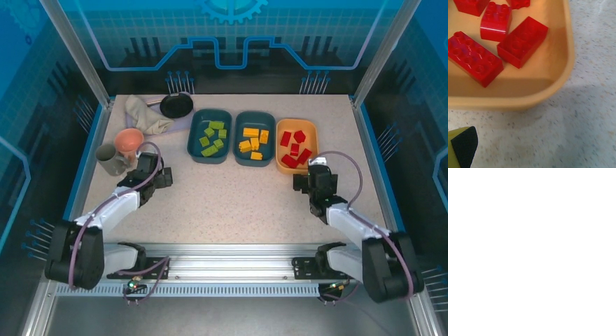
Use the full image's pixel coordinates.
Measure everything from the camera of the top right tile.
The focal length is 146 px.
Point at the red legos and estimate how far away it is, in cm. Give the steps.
Position in the image: (474, 58)
Edges: (449, 38), (496, 76)
Apparent size = √((496 − 449)² + (76 − 38)²) = 60 px
True size ≈ 6.5 cm
Distance = focal length × true size ÷ apparent size = 146 × 6.5 ÷ 60 = 15.8 cm
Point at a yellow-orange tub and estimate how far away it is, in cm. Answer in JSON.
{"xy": [519, 90], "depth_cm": 16.7}
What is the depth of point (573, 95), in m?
0.180
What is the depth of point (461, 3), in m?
0.191
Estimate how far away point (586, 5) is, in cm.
26.1
